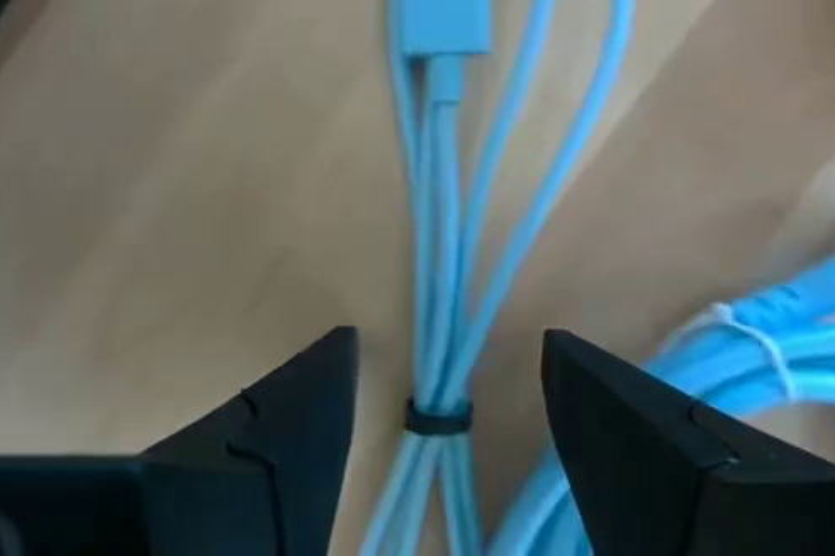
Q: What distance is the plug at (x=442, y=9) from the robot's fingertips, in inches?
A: It measures 2.5 inches.
